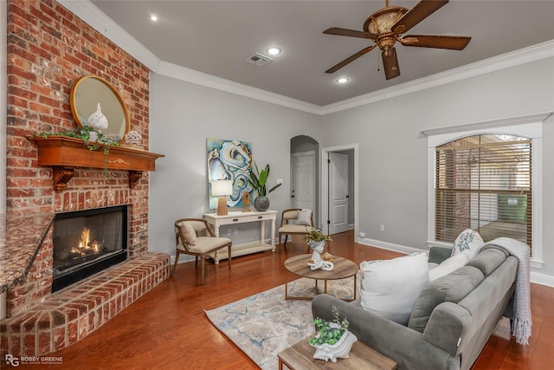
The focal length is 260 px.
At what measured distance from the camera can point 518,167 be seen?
11.3 feet

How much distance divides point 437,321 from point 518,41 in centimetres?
375

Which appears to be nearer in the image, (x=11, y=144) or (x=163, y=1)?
(x=11, y=144)

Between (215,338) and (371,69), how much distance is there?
4003 millimetres

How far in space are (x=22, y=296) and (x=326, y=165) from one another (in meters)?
5.24

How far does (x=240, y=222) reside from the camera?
425cm

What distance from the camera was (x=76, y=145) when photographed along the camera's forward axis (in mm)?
2225

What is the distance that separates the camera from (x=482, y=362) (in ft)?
6.20

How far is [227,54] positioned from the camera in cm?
348

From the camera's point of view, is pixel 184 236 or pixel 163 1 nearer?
pixel 163 1

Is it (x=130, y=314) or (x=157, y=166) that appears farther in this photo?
(x=157, y=166)

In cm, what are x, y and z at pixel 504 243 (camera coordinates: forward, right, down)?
(207, 183, 47)

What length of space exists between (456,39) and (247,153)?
3349 mm

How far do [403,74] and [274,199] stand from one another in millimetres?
3145

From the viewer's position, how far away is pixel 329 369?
1.20m

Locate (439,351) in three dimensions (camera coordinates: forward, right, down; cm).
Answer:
(118, 75, 76)

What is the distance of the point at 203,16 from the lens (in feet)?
8.83

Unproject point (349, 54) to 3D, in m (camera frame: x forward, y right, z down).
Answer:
(3.45, 0.97, -1.76)

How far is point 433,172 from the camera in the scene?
420cm

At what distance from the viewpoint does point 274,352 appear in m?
1.96

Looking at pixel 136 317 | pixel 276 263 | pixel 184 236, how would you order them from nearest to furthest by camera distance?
pixel 136 317, pixel 184 236, pixel 276 263

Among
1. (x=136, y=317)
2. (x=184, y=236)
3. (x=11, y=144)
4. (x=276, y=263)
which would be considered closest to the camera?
(x=11, y=144)

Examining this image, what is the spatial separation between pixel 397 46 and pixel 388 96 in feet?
5.35
